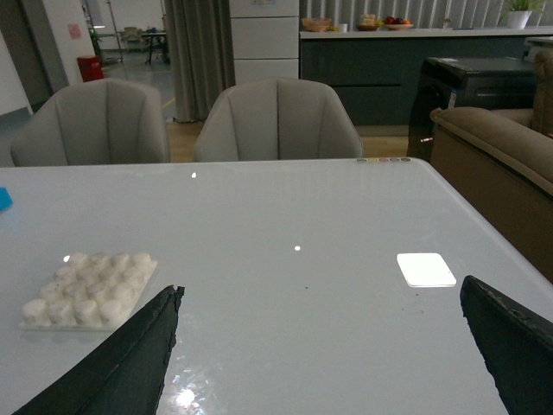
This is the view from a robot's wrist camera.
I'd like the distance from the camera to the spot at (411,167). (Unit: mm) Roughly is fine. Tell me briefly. Depth: 845mm.
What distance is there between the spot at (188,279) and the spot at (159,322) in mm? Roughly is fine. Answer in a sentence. It comes to 432mm.
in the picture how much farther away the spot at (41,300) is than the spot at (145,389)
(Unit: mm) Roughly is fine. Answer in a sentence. The spot at (41,300) is farther by 347mm.
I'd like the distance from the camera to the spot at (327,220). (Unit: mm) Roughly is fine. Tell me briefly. Estimated at 639mm.
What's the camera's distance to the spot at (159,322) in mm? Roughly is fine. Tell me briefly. 86mm from the camera.
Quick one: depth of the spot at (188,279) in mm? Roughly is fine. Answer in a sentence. That's 500mm.
